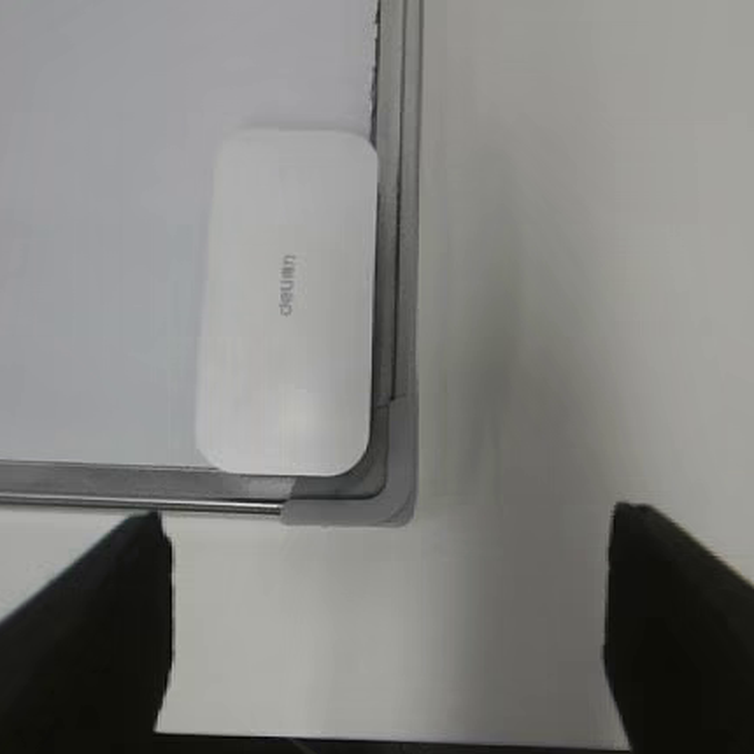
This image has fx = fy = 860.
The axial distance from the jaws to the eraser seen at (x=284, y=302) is 19.1 cm.
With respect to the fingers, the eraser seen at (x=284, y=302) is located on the left.
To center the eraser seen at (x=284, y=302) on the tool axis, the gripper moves 3.3 cm left and 2.5 cm down.
